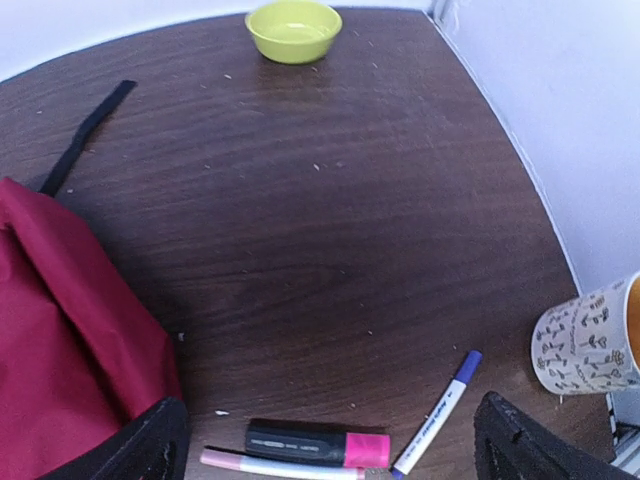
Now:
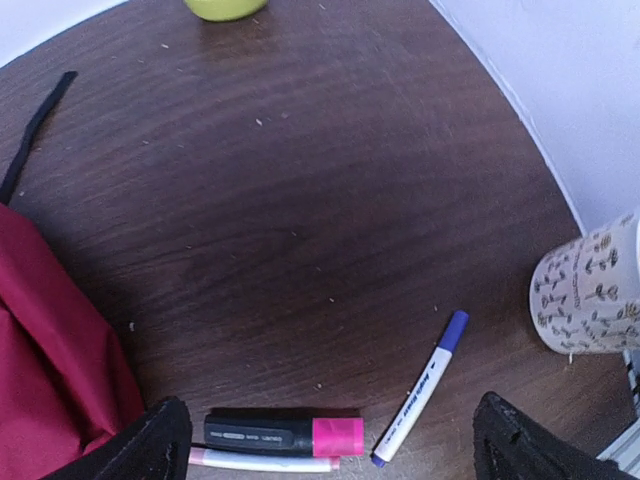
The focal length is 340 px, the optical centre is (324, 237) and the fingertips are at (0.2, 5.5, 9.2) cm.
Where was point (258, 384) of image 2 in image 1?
[299, 400]
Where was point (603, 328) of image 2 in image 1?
[592, 370]
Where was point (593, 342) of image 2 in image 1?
[583, 383]
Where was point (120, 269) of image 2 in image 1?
[175, 282]
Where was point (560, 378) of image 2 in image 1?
[552, 415]
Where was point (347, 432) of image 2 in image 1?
[375, 446]
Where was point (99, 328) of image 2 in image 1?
[160, 335]
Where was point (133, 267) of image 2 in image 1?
[188, 282]
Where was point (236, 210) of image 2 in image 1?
[291, 244]
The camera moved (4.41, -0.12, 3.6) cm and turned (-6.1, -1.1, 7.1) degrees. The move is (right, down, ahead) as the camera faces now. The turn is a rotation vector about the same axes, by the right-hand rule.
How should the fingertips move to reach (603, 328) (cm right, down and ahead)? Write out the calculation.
Match in image 1: (592, 370)
Lens distortion: too large to triangulate
Depth by eye ≈ 15.2 cm
Right of the camera ≈ 16.9 cm
Down from the camera ≈ 5.5 cm
Offset = (right, down, depth) - fingertips = (16.9, 5.5, 15.2) - (0.2, 5.5, 9.2) = (16.7, 0.0, 6.0) cm
Between the fingers? no
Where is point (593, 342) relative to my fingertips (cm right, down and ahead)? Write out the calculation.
Match in image 1: (583, 383)
Lens distortion: too large to triangulate
Depth by eye ≈ 16.7 cm
Right of the camera ≈ 17.7 cm
Down from the camera ≈ 6.9 cm
Offset = (right, down, depth) - fingertips = (17.7, 6.9, 16.7) - (0.2, 5.5, 9.2) = (17.5, 1.4, 7.5) cm
Between the fingers? no
